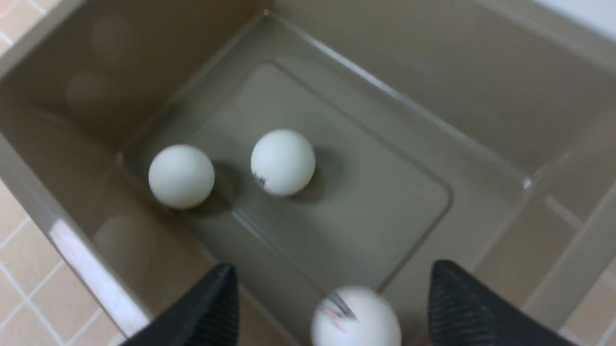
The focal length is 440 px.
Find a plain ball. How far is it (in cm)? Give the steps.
Pixel: (356, 320)
Edges: (314, 316), (396, 316)
Size in pixels = 396 - 314 = 82 px
True size ~ 4.0 cm
Depth = focal length * true size / size in pixels = 440 * 4.0 / 82 = 21.5 cm
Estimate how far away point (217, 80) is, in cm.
33.0
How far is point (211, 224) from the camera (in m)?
0.289
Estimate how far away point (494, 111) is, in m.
0.253
